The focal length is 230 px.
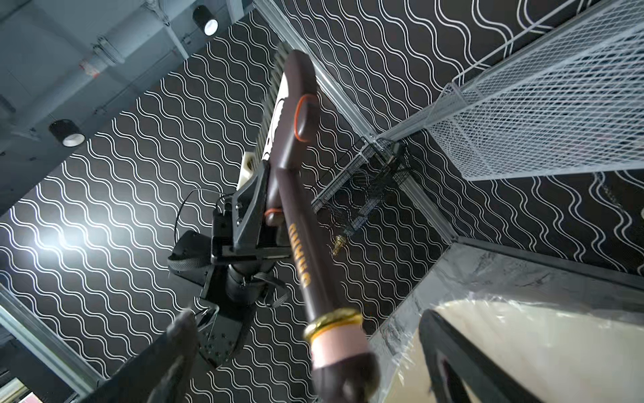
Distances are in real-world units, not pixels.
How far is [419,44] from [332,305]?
0.491 metres

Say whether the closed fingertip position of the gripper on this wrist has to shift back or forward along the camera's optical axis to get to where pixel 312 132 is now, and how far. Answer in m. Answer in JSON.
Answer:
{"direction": "forward", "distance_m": 0.063}

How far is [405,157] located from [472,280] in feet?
1.183

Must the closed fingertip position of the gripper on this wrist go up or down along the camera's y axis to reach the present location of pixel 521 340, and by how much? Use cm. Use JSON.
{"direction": "down", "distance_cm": 7.6}

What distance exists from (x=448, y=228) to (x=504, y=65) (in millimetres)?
580

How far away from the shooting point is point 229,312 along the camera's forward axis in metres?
0.294

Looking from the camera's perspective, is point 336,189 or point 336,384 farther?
point 336,189

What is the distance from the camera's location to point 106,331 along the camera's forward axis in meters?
0.619

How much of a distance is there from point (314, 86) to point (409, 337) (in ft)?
2.126

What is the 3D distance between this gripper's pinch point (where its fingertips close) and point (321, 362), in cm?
1.7

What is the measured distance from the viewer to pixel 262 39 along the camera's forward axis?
694mm

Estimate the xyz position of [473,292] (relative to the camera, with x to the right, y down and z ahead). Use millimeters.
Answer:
(400, 219, 550)

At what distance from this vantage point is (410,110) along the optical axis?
55.6 cm

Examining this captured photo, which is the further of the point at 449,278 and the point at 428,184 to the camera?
the point at 428,184

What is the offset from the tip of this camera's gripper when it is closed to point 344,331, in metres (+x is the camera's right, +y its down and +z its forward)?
(0.017, 0.006, 0.006)

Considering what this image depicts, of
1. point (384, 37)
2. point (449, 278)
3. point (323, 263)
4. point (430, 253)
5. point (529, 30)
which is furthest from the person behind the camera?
point (430, 253)

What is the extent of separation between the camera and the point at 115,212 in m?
0.620

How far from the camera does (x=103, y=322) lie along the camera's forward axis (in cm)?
61.8

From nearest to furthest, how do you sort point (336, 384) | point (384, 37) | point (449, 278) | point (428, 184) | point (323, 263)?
point (336, 384)
point (323, 263)
point (384, 37)
point (449, 278)
point (428, 184)

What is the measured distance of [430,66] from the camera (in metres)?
0.438

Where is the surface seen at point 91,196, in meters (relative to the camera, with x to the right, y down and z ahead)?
(-0.592, 0.000, 0.610)

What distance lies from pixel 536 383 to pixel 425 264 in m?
0.595

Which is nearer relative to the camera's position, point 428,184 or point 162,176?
point 162,176

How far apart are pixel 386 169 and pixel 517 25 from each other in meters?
0.361

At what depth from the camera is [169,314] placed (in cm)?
64.7

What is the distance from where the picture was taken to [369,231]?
752 millimetres

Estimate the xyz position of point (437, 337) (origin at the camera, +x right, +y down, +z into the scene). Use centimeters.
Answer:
(5.1, 5.3, 9.1)
